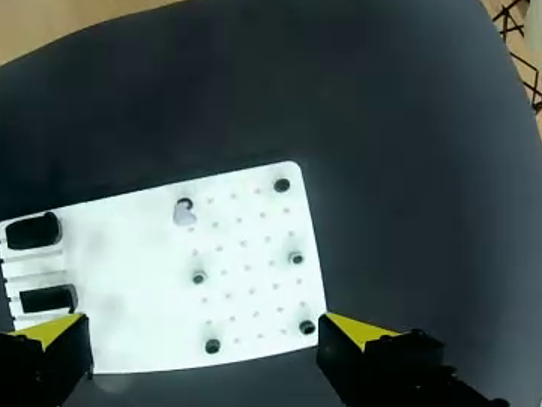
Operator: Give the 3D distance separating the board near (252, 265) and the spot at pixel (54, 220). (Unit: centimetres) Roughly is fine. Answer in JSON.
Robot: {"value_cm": 17}
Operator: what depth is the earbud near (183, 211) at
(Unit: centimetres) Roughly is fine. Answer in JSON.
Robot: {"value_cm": 22}
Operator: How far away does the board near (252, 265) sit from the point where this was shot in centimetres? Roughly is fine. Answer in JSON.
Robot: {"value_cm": 25}
